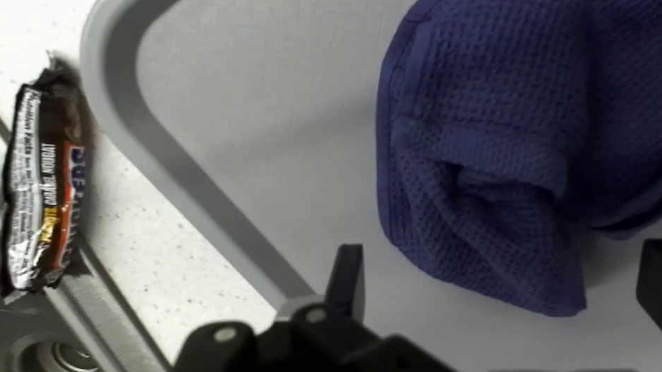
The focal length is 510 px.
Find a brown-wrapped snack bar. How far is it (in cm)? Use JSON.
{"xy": [46, 149], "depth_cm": 25.8}
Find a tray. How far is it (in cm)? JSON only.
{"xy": [233, 43], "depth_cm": 26.1}
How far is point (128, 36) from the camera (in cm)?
25.4
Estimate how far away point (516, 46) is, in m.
0.21
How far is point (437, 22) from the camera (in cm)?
21.7
